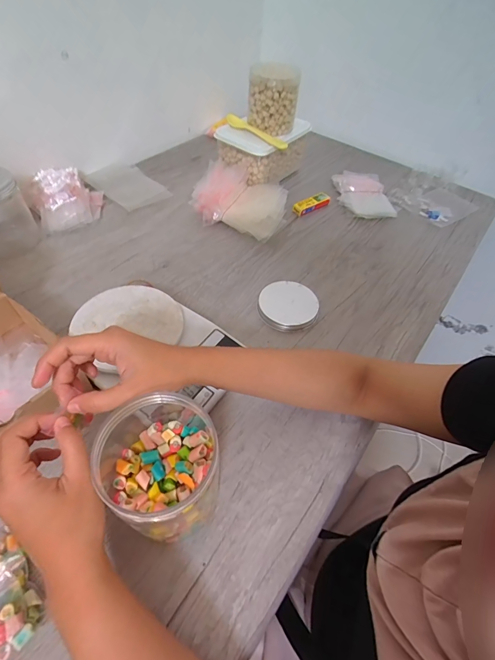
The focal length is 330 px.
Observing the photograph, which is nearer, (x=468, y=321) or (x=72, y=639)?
(x=72, y=639)

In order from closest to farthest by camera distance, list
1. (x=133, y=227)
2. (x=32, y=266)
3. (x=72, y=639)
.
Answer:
1. (x=72, y=639)
2. (x=32, y=266)
3. (x=133, y=227)

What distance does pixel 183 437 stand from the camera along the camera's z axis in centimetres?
30.7

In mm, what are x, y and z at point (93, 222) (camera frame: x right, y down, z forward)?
(-276, -193, 600)

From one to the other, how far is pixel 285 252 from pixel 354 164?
0.40 meters

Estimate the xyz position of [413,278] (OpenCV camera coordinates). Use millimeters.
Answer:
(291, -90, 586)

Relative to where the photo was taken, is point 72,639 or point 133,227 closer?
point 72,639

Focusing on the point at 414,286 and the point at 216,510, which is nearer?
the point at 216,510

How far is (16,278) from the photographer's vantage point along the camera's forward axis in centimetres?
50.0

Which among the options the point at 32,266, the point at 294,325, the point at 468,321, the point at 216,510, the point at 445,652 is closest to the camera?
the point at 445,652

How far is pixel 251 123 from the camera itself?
0.67 meters

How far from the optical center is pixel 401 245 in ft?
2.14

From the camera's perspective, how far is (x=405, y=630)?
217 mm

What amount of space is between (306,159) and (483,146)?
0.36m

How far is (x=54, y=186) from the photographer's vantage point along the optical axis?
0.58m

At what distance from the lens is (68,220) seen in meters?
0.57

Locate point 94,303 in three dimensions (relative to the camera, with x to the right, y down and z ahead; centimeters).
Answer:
(-20.2, -3.4, 44.1)

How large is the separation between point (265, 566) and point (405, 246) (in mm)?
587

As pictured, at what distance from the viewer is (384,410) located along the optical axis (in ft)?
1.11

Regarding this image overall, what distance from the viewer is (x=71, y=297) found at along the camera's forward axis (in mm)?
495

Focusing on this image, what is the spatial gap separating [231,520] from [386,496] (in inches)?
10.85

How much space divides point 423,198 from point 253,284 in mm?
490

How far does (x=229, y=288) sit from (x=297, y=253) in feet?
0.49
